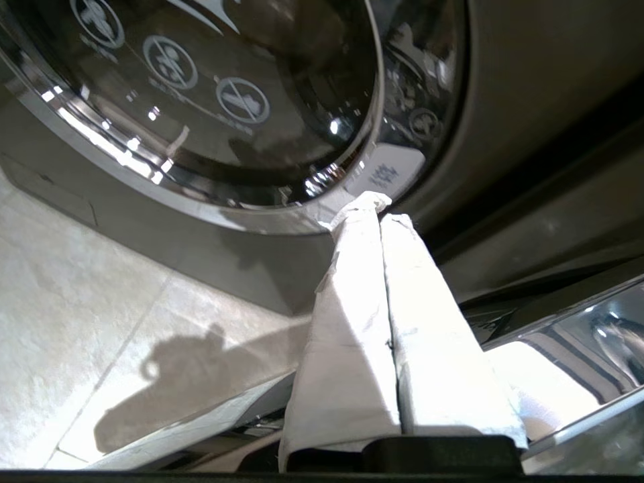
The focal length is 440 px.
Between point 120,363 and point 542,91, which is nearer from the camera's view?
point 542,91

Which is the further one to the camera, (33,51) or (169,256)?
(169,256)

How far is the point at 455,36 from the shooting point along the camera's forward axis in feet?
1.030

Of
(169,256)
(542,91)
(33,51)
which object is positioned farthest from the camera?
(169,256)

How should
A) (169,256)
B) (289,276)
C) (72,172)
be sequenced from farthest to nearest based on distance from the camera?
(169,256), (289,276), (72,172)

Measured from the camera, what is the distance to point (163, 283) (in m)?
0.940

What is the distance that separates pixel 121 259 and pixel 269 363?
1.256 feet

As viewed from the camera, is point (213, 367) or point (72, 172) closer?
point (72, 172)

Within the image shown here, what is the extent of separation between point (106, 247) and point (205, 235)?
0.335 meters

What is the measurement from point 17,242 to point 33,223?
4.9 cm

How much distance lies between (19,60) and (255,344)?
649 mm

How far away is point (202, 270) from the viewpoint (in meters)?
0.889

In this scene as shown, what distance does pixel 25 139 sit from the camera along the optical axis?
600 mm

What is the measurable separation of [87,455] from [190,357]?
0.236m

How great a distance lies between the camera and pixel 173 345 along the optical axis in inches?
35.19

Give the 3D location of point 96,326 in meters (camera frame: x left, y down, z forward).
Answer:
(0.442, 0.167, 0.864)

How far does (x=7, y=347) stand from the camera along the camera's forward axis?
802 mm

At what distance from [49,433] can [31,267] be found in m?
0.318

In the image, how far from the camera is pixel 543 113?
350 millimetres

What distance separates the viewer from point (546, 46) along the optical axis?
29.7 centimetres

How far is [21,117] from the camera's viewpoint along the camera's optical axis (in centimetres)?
55.7

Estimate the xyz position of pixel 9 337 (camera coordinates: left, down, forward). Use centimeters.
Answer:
(57.3, 17.6, 81.1)

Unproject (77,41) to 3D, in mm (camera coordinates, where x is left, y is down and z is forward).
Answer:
(251, -206, 456)
